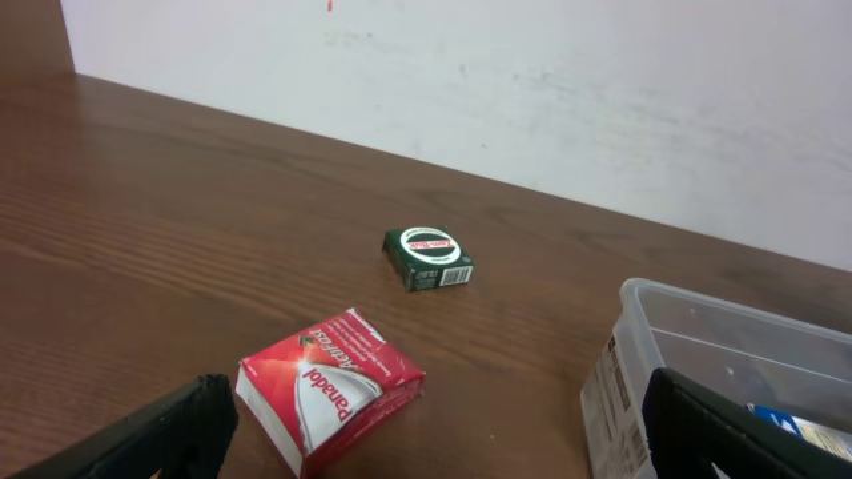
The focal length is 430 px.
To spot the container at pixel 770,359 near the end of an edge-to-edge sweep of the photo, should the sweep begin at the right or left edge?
left

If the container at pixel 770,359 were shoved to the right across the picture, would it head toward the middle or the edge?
the edge

